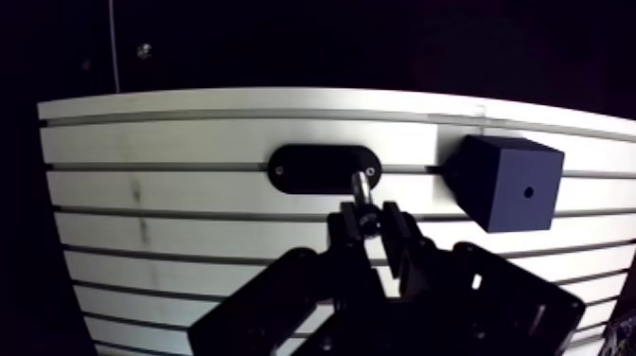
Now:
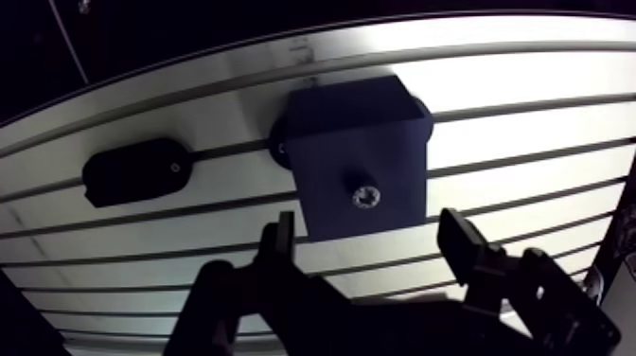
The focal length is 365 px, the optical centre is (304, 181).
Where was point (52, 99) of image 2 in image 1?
[264, 82]
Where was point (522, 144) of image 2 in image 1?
[582, 202]
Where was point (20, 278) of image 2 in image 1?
[83, 268]
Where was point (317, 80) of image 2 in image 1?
[483, 131]
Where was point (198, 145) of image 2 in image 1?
[386, 159]
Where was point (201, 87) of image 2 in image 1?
[407, 114]
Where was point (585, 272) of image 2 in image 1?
[604, 325]
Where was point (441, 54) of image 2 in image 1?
[549, 130]
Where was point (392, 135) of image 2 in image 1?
[549, 161]
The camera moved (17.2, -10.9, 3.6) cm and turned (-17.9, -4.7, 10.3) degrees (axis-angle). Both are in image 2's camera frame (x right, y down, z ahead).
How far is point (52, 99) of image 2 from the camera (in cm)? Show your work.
Same point in image 1: (264, 82)
Lens distortion: too large to triangulate
Depth: about 24.1 cm
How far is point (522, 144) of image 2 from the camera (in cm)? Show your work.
Same point in image 1: (582, 202)
Lens distortion: too large to triangulate
Depth: about 26.4 cm
